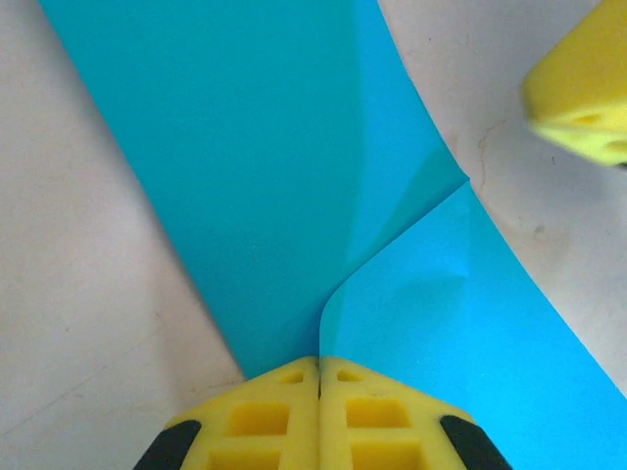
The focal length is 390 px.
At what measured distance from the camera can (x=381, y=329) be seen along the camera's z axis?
0.11m

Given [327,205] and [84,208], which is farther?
[327,205]

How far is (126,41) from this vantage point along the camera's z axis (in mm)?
94

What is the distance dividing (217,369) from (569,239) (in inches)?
5.82

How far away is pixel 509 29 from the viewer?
17.2 centimetres

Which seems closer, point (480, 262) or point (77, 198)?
point (77, 198)

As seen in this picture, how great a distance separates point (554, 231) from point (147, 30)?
0.519 feet

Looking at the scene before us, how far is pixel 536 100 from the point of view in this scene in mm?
105

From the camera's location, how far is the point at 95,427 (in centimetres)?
7.6

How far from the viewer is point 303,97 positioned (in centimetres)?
11.4

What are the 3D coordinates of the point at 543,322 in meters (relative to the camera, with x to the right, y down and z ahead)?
(0.082, 0.032, 0.137)

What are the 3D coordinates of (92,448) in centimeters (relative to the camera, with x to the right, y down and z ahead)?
(-4.4, 4.2, 7.5)

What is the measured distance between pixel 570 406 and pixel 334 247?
0.10 meters

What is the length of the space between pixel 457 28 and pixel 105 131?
139 mm

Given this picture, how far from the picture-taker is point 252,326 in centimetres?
9.3

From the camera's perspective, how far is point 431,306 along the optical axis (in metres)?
0.12

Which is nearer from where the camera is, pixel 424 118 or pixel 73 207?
pixel 73 207
